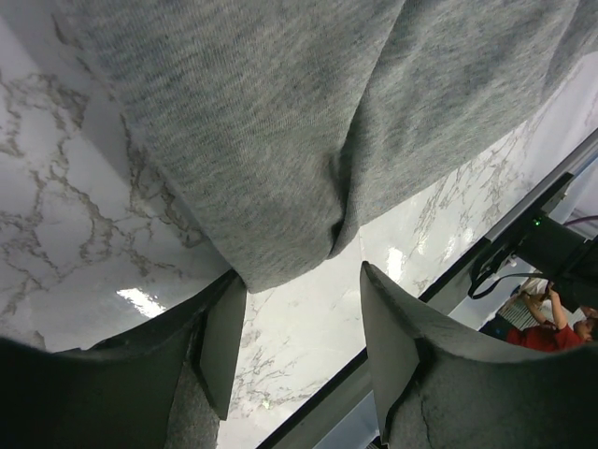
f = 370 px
Input: Using depth, how far is the point at [14, 391] from the point at [5, 226]? Measure in mm. Leave out the unit.
Output: 66
Input: How far off is the point at [349, 104] from whoever took this picture? Measure in mm. Leave out the unit.
Output: 104
Input: Farther one, the point at [467, 280] or the point at [340, 275]?
Output: point at [467, 280]
Input: Along the viewing direction, how far away is the point at [14, 391]? Measure in mm. Leave out the unit.
Output: 36
Input: how far is it the point at [467, 280] to the point at [349, 104]
Measure in mm. Leave out the unit.
Output: 411
Input: Work out how far the point at [214, 52] is from the camera's viewpoint. Measure in mm. Leave out the unit.
Output: 74
Input: Give an estimate of the distance between the point at [80, 328] and the point at [214, 52]. Measure in mm. Leave out the unit.
Output: 96
